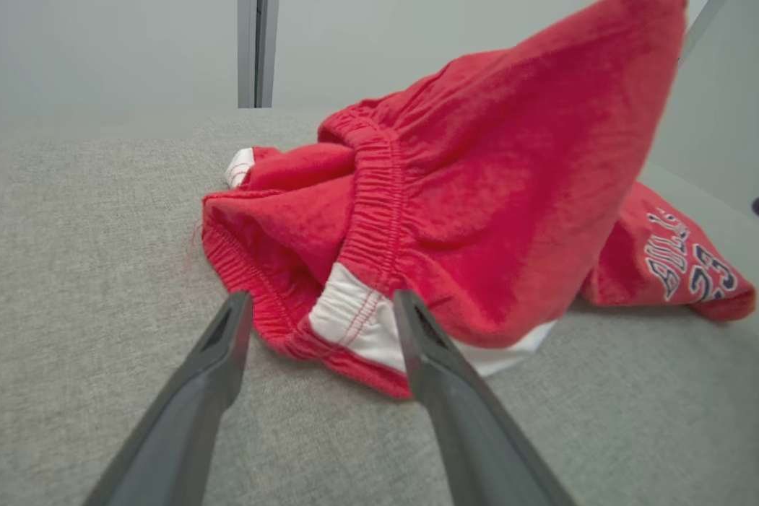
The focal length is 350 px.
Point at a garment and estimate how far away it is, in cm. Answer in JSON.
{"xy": [455, 192], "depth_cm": 12.5}
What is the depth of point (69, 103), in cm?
49.4
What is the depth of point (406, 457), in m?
0.12
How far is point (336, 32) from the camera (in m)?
0.61
